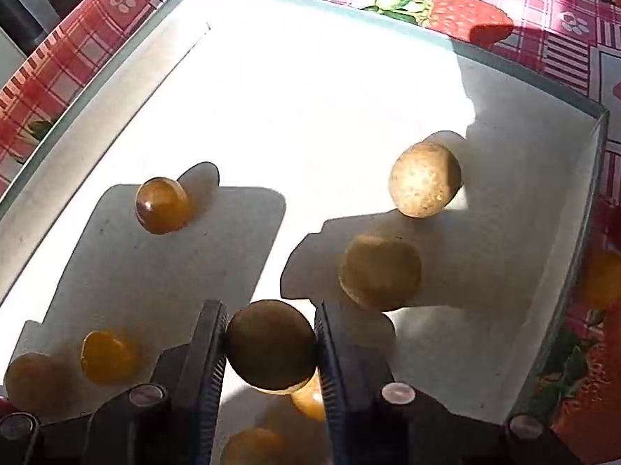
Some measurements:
Please report the distance between the lens and the orange fruit at (604, 269).
Approx. 4.5 inches
How wide do my fingers need to spread to hold the dull yellow-brown round fruit at (378, 269)?
Approx. 1.1 inches
